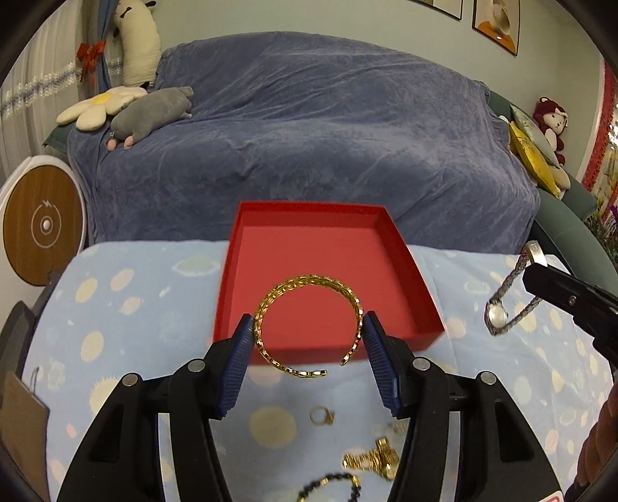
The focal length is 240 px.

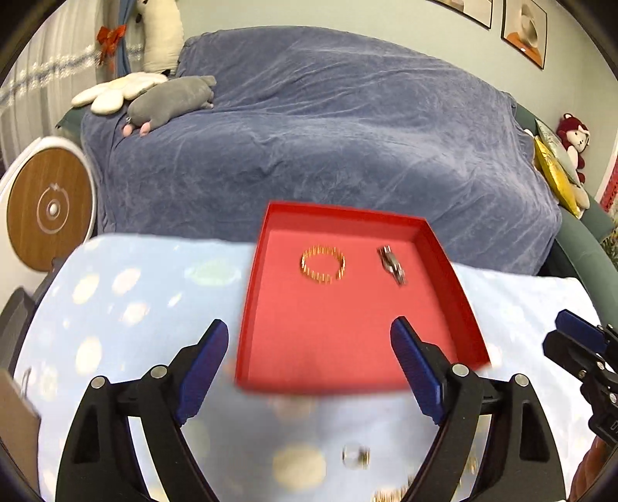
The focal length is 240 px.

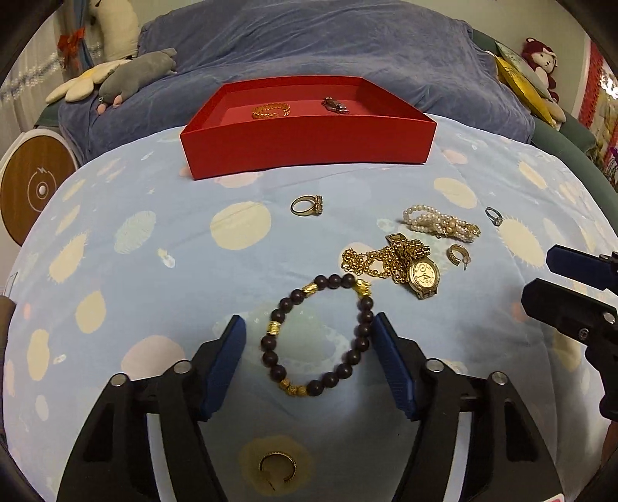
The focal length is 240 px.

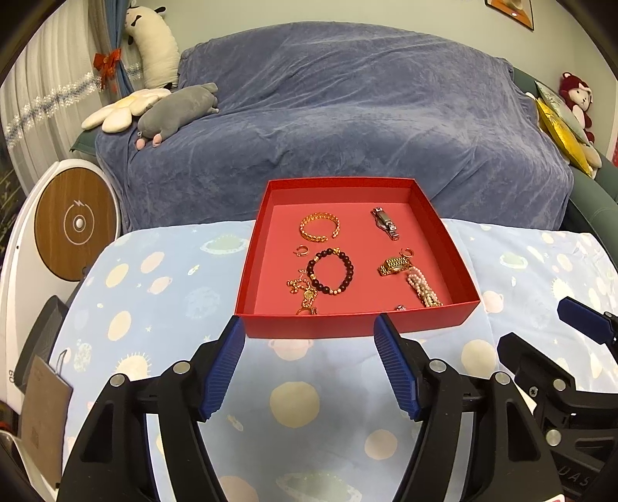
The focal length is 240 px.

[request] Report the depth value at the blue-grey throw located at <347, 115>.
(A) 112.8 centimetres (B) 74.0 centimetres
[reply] B
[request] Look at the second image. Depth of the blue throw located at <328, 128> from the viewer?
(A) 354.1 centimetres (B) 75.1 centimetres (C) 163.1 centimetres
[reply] B
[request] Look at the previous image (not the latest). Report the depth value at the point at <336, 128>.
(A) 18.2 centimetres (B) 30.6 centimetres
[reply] A
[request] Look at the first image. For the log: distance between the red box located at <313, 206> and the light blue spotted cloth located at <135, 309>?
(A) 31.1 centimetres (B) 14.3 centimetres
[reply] A
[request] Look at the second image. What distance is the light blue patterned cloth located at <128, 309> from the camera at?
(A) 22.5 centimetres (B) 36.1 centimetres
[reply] A
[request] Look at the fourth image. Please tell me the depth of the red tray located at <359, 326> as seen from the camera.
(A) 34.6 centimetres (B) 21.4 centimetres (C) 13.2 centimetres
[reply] B
